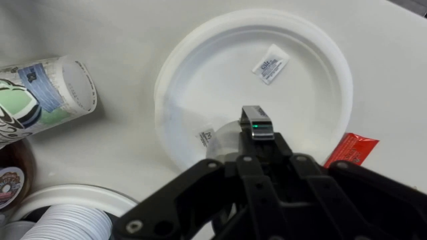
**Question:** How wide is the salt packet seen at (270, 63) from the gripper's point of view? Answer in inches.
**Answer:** 1.0 in.

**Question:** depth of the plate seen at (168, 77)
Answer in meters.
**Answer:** 0.259 m.

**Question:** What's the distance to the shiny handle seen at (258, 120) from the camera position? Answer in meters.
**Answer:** 0.161 m.

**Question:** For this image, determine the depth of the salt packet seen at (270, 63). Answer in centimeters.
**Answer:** 26.9 cm.

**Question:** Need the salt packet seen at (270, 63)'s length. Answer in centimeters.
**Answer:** 3.8 cm.

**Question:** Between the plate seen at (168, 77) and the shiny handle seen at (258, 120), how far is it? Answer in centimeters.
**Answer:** 13.3 cm.

